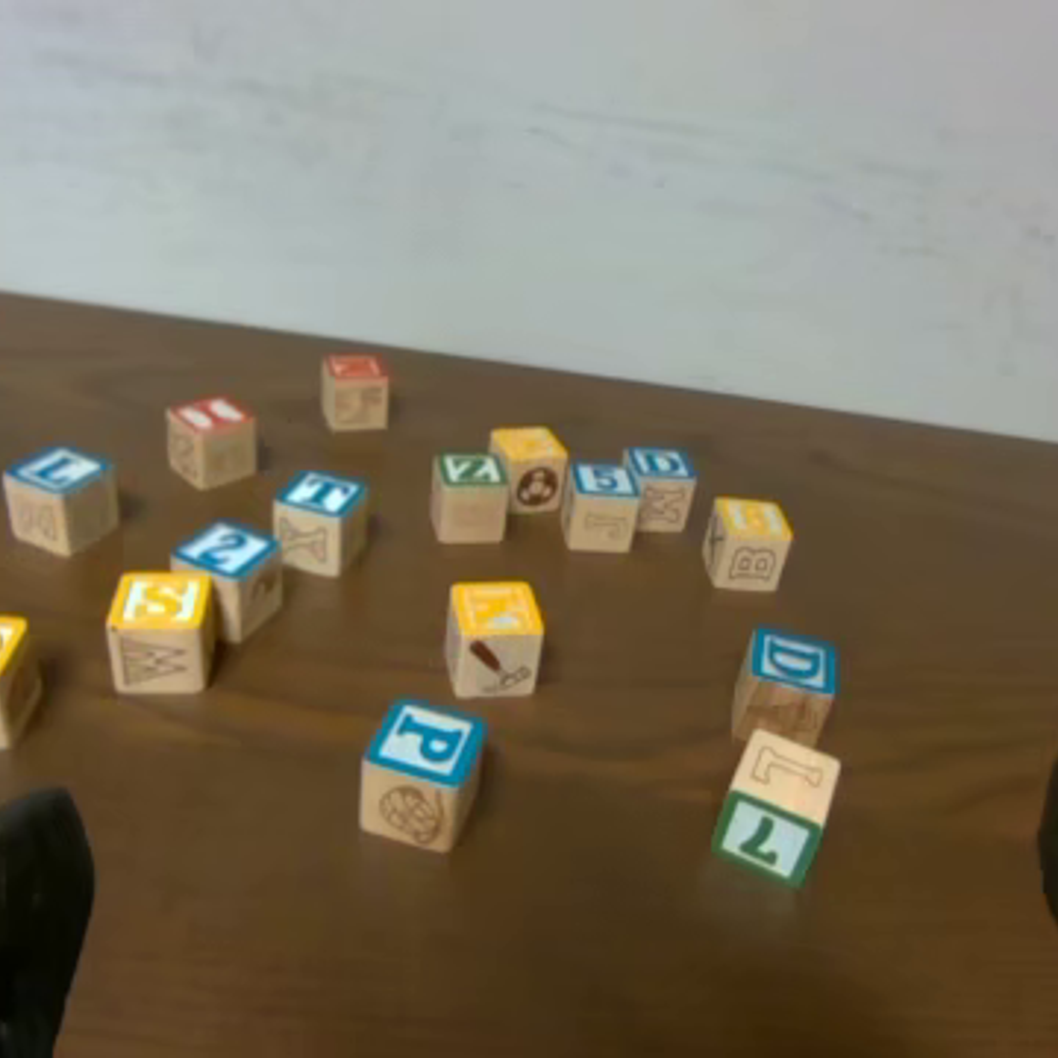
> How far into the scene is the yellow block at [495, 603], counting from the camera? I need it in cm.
The yellow block at [495, 603] sits about 34.4 centimeters away.
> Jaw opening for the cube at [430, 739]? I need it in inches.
I'd put it at 1.3 inches.
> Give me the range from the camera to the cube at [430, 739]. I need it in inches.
Approximately 11.3 inches.
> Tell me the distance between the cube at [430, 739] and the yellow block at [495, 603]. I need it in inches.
My estimate is 2.7 inches.
